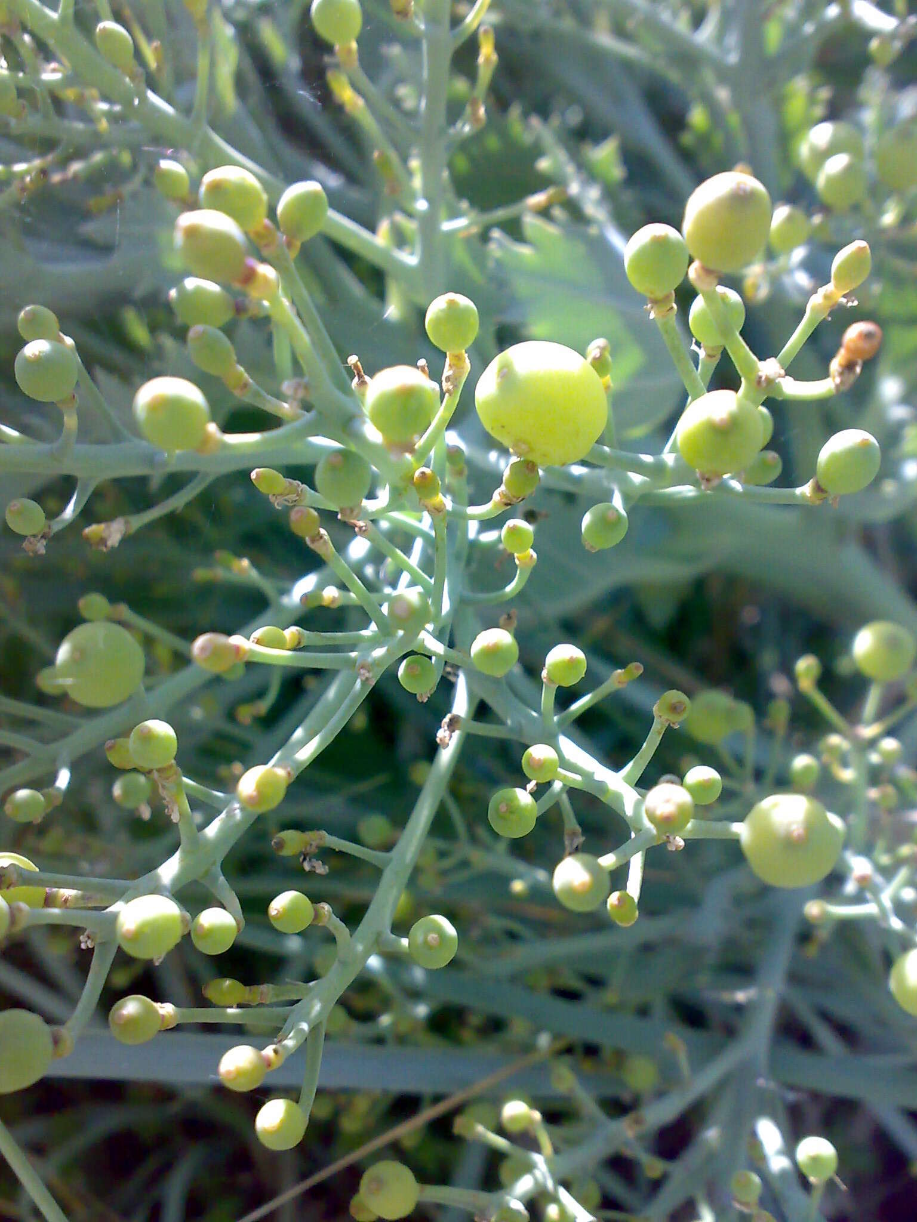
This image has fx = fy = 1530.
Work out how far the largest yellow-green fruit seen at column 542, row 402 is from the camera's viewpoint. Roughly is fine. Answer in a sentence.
The range from the camera to the largest yellow-green fruit seen at column 542, row 402 is 14 centimetres.
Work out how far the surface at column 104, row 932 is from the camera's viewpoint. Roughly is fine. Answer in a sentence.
The range from the camera to the surface at column 104, row 932 is 14 centimetres.
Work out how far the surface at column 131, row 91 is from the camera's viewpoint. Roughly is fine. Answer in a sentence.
The range from the camera to the surface at column 131, row 91 is 17 centimetres.
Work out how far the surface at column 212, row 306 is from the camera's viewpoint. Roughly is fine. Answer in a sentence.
The range from the camera to the surface at column 212, row 306 is 14 centimetres.
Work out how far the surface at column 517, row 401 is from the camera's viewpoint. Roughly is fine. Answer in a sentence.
The range from the camera to the surface at column 517, row 401 is 14 centimetres.
